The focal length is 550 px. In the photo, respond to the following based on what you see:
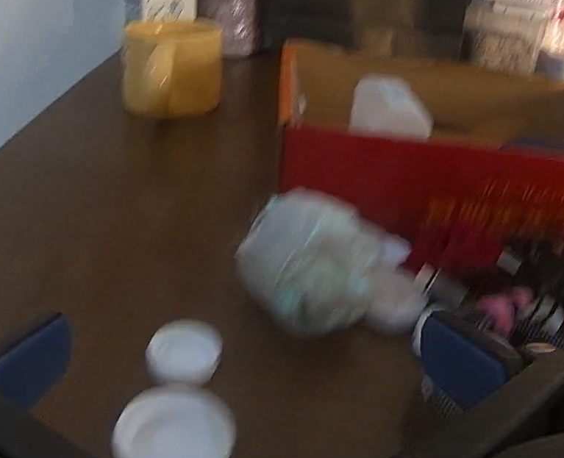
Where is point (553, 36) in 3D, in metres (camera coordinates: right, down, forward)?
(0.428, -0.289, 0.744)

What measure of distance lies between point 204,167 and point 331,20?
0.382m

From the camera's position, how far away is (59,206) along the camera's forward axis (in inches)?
13.50

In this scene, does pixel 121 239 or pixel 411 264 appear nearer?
pixel 411 264

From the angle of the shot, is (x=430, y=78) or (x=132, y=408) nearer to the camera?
(x=132, y=408)

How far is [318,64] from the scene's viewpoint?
0.497 metres

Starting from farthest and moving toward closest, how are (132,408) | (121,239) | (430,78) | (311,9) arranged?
(311,9)
(430,78)
(121,239)
(132,408)

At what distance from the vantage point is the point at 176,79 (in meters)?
0.470

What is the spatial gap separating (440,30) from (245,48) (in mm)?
268

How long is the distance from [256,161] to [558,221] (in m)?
0.229

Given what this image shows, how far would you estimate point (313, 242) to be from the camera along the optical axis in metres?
0.239

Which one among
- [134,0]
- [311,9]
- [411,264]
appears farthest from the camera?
[311,9]

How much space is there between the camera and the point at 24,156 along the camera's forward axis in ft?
1.315

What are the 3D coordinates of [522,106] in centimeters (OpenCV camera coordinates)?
(24.7, -11.9, 51.2)

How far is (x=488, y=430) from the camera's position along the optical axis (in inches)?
2.83

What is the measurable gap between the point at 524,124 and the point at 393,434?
0.418m

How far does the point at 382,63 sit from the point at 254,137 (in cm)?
14.3

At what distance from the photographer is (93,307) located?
0.262 m

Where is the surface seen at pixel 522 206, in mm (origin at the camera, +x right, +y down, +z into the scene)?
(148, -12, 315)

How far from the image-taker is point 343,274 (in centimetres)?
24.2

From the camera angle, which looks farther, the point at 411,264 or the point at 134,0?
the point at 134,0

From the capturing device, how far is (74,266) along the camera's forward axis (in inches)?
11.40

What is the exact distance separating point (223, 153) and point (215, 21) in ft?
1.103
